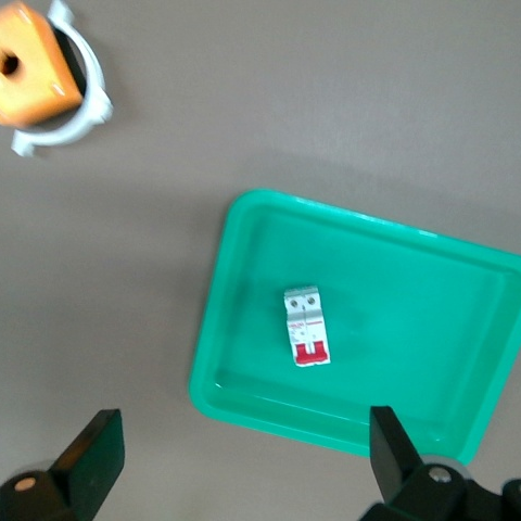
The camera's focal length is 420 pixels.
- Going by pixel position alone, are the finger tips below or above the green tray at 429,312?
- below
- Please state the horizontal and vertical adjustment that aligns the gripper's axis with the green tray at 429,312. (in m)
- right: 0.186 m, down: 0.030 m
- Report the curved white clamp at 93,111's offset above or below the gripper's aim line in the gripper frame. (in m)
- up: 0.181 m
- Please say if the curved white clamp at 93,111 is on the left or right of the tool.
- left
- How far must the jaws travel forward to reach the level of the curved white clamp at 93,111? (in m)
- about 0.281 m
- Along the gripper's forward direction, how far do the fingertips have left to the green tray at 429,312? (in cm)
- about 29.7 cm
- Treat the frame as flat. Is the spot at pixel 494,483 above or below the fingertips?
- below
